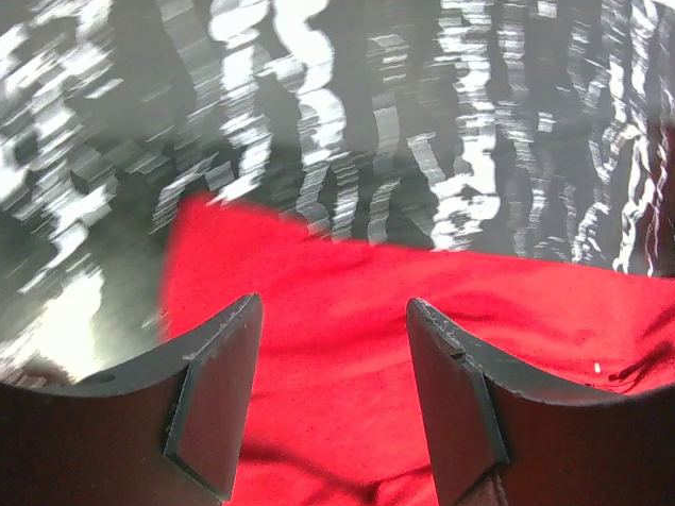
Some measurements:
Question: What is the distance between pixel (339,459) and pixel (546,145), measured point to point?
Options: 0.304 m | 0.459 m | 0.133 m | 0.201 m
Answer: 0.304 m

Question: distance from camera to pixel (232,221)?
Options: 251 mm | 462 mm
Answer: 251 mm

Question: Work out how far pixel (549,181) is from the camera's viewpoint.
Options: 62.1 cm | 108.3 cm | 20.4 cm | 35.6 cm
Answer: 35.6 cm

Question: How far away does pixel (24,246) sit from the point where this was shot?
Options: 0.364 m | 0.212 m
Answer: 0.212 m

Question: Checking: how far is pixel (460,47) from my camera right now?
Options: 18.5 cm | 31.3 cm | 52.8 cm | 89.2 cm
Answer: 31.3 cm

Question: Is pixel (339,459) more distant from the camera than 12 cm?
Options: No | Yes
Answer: Yes

